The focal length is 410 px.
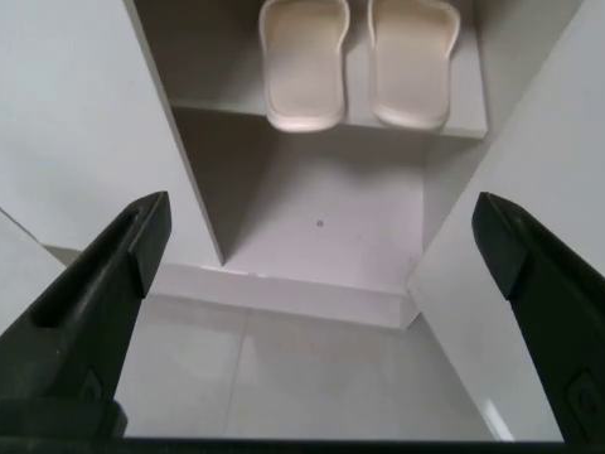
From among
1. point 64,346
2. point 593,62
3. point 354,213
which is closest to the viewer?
point 64,346

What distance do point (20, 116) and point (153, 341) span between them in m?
0.41

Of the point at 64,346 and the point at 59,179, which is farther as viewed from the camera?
the point at 59,179

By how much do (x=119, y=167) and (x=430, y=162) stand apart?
0.38 m

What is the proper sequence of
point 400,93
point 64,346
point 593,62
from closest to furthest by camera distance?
1. point 64,346
2. point 593,62
3. point 400,93

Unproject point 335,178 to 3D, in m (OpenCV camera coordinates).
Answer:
(0.047, -0.070, 0.587)

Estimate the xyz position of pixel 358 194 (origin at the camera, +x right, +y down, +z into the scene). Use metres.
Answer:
(0.077, -0.045, 0.574)

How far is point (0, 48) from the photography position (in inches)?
10.86

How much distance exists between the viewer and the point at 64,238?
532 mm

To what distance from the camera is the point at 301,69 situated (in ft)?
1.26

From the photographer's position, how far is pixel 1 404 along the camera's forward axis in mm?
59

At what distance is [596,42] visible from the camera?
195 millimetres

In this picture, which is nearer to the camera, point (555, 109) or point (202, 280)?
point (555, 109)

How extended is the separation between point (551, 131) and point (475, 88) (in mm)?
149

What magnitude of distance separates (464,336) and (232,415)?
36.2cm

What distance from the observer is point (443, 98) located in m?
0.36

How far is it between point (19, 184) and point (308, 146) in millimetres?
369

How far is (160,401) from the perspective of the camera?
1.993 ft

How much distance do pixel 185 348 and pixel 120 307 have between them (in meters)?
0.59

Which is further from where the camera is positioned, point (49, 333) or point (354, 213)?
point (354, 213)

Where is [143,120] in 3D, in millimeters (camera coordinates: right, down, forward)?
(-126, -84, 318)

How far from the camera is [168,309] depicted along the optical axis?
2.182 ft

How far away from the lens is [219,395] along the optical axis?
2.001 feet
